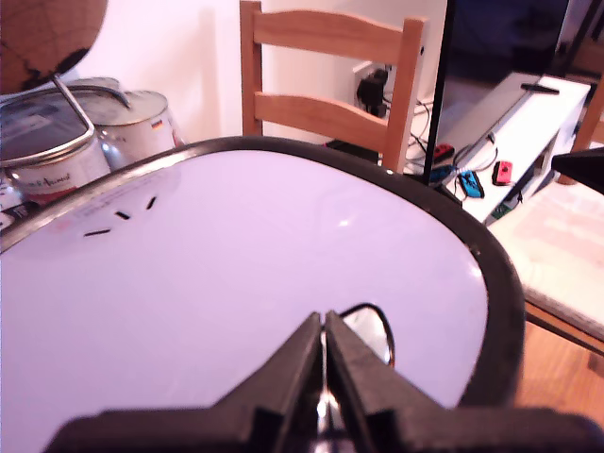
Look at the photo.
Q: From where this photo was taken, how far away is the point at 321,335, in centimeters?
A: Approximately 11.5 centimeters.
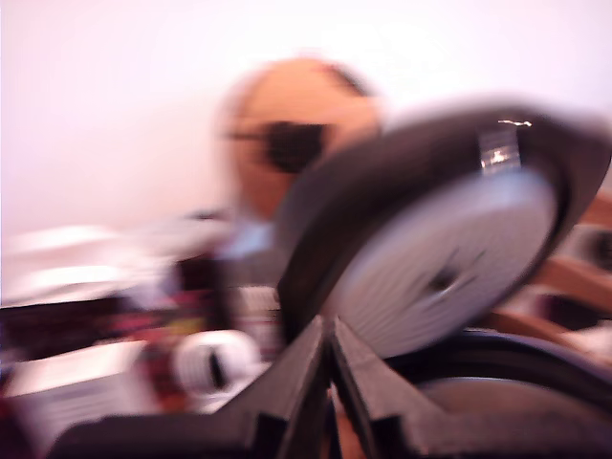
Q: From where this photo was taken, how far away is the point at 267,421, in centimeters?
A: Approximately 6.3 centimeters.
